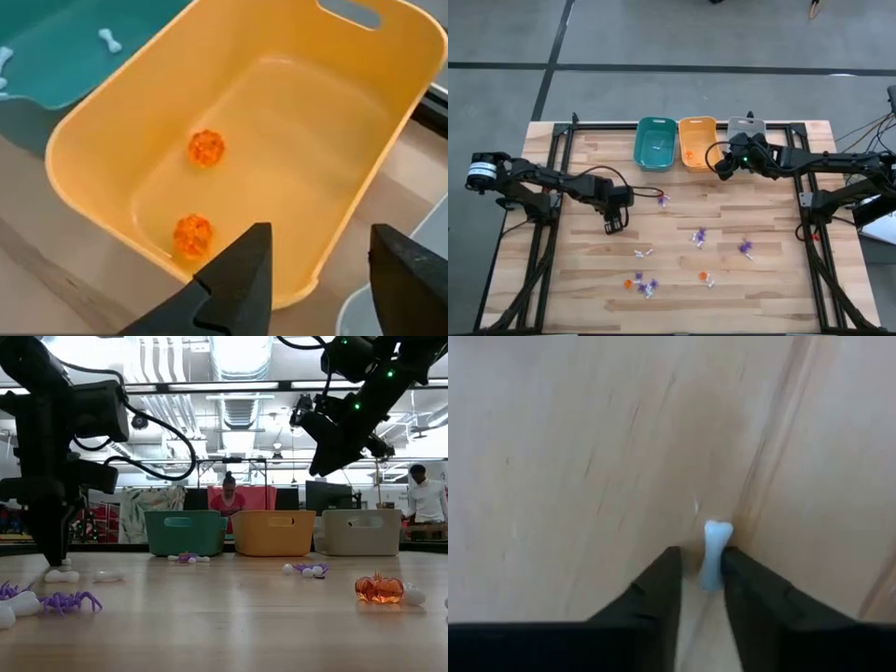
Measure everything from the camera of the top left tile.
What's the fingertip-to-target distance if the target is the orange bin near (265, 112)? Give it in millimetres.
About 206 mm
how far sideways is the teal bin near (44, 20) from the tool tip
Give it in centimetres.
20.6 cm left
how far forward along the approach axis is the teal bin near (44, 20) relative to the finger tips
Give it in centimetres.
About 26.5 cm
